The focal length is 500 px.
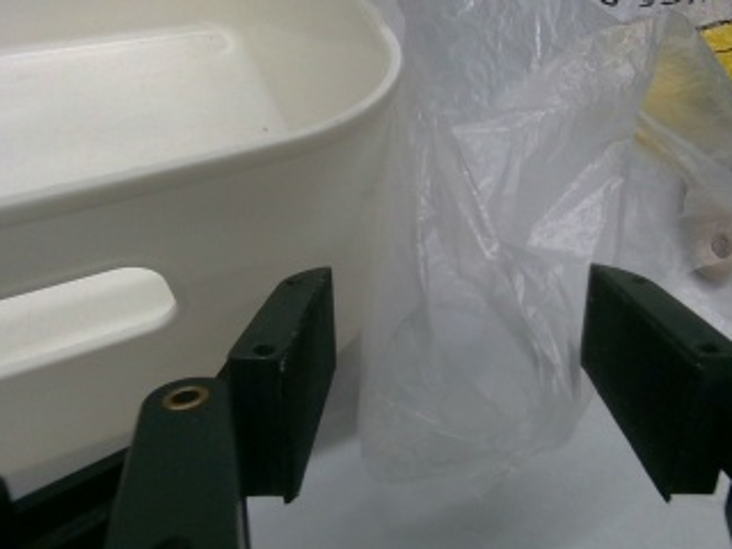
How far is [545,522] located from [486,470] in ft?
0.069

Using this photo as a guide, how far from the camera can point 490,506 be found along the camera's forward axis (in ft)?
0.454

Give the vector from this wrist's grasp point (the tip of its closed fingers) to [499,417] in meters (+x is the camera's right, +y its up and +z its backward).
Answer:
(0.022, -0.037, -0.039)

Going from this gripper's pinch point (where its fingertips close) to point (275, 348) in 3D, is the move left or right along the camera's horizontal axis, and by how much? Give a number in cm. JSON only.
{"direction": "left", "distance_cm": 3.2}

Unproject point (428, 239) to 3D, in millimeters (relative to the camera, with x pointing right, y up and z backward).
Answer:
(26, 15, -202)

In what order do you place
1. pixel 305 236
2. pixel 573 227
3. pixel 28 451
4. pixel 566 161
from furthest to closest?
pixel 566 161
pixel 573 227
pixel 28 451
pixel 305 236

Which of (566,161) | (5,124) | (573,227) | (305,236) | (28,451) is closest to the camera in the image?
(305,236)

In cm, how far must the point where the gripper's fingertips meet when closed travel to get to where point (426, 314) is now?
6.7

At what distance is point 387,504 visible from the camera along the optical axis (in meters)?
0.140

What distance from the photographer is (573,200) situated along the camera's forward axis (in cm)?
21.4

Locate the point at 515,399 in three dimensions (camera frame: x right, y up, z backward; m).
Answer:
(0.048, -0.040, -0.156)

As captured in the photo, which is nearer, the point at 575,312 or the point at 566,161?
the point at 575,312

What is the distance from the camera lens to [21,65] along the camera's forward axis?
0.291 meters

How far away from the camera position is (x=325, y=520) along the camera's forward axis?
0.138 m

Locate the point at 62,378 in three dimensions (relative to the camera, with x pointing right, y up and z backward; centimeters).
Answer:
(-6.8, -2.4, -11.8)

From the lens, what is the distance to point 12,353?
0.174 m

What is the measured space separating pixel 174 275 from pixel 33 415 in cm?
5.5

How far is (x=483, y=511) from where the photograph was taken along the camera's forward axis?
0.451 ft

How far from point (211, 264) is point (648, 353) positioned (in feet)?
0.281

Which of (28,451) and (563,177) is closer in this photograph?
(28,451)

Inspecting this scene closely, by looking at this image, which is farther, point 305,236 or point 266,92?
point 266,92

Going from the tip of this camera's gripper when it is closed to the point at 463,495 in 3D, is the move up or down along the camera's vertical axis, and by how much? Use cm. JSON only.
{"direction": "down", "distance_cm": 5.6}

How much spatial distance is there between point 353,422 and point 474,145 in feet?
0.483

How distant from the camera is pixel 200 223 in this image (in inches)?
3.89

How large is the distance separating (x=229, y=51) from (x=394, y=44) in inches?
8.72

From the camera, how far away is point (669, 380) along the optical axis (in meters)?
0.072

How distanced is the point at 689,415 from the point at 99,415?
0.448ft
